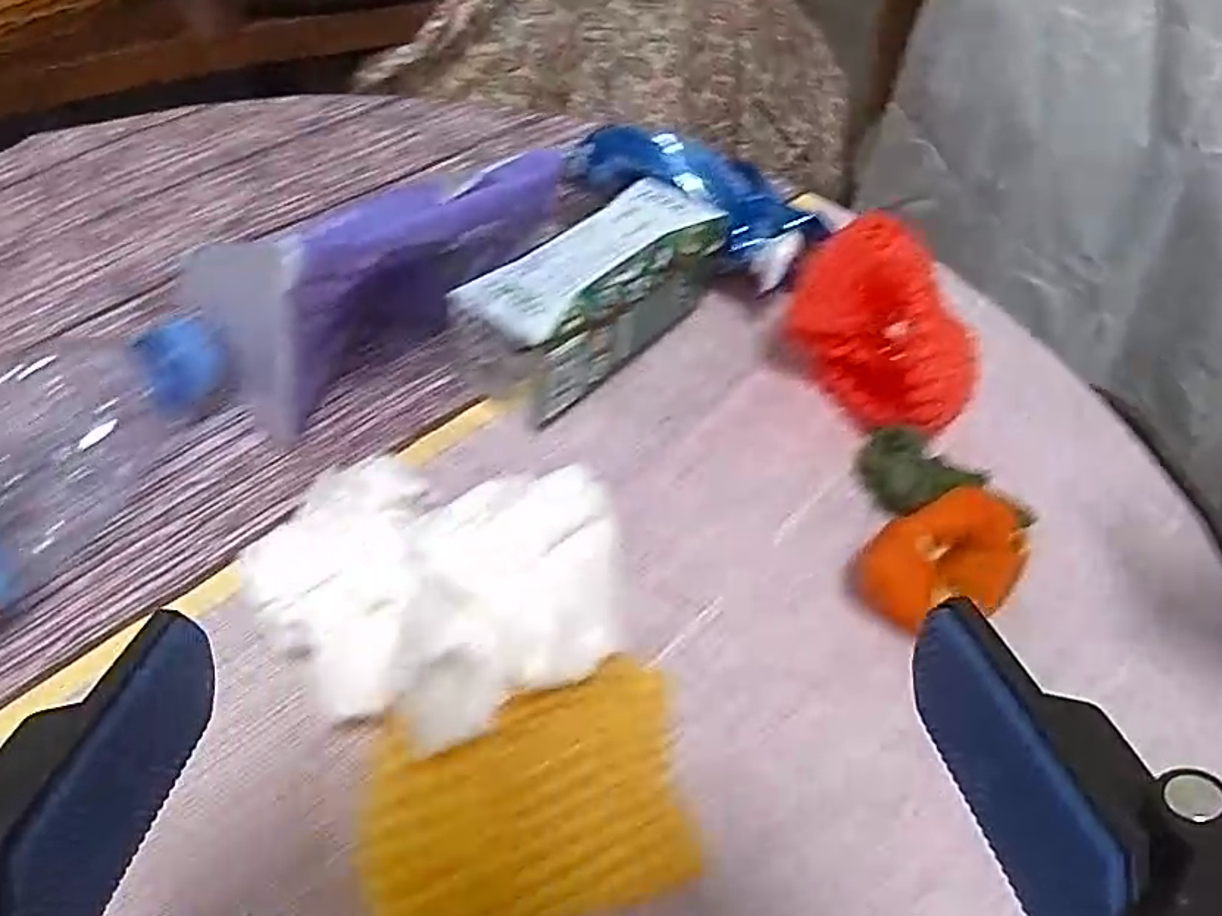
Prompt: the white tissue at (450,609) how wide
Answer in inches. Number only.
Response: 4

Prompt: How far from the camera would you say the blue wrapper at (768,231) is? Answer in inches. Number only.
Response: 15

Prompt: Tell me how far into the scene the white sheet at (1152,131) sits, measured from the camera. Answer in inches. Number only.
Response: 25

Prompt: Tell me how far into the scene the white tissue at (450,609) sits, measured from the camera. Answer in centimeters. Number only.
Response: 22

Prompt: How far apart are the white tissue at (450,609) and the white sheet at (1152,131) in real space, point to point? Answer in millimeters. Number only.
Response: 708

